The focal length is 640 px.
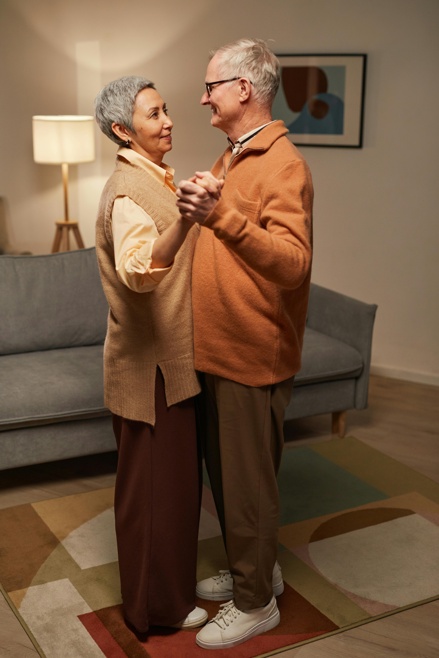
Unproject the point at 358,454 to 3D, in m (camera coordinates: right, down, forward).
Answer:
(0.66, 0.60, 3.07)

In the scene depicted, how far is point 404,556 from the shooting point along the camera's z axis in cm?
228

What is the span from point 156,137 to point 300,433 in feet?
6.79

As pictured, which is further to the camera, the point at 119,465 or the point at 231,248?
the point at 119,465

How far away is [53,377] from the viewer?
2.69 meters

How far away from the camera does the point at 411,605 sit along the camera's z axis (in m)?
2.01

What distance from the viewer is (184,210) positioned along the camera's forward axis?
1.36 metres

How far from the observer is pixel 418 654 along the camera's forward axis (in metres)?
1.81

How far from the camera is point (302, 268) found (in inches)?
57.1

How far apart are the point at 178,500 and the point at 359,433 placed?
176cm

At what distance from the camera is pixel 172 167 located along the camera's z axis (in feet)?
15.8

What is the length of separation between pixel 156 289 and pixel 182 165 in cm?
309

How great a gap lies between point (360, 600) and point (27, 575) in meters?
1.08

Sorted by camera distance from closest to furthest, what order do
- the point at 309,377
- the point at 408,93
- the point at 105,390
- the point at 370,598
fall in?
the point at 105,390 < the point at 370,598 < the point at 309,377 < the point at 408,93

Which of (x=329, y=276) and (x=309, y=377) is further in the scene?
(x=329, y=276)

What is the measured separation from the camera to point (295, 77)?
401 cm

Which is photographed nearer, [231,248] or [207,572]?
[231,248]

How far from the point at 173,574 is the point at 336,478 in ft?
4.03

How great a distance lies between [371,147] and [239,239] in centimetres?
289

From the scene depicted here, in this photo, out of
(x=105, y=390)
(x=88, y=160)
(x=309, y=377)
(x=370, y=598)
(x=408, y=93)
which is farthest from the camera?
(x=88, y=160)

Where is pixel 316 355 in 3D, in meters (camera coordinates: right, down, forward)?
(0.46, 0.13, 3.06)

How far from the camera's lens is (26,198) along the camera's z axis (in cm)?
509

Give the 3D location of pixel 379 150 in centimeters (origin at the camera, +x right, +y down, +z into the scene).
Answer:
(98, -110, 394)
